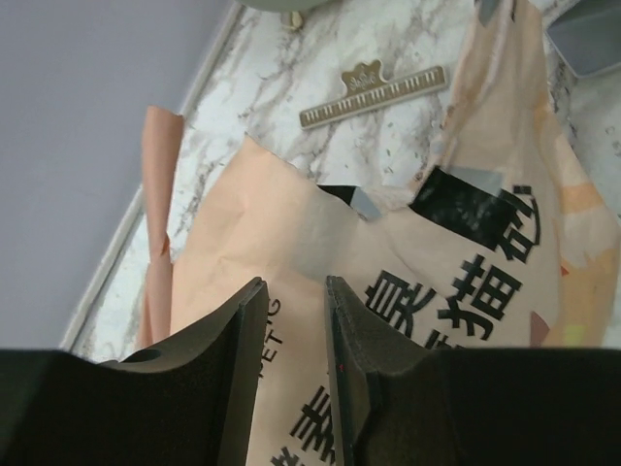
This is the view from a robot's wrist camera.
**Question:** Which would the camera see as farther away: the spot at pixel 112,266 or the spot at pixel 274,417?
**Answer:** The spot at pixel 112,266 is the farther one.

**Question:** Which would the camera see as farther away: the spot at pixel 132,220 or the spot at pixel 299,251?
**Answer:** The spot at pixel 132,220 is the farther one.

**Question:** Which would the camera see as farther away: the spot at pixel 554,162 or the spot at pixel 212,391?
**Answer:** The spot at pixel 554,162 is the farther one.

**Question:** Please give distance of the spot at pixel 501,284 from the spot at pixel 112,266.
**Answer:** Close to 50.8 centimeters.

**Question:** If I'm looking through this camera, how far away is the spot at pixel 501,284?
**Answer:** It's about 14.3 centimeters away.

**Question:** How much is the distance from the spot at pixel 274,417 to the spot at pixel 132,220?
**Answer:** It comes to 45.4 centimeters.

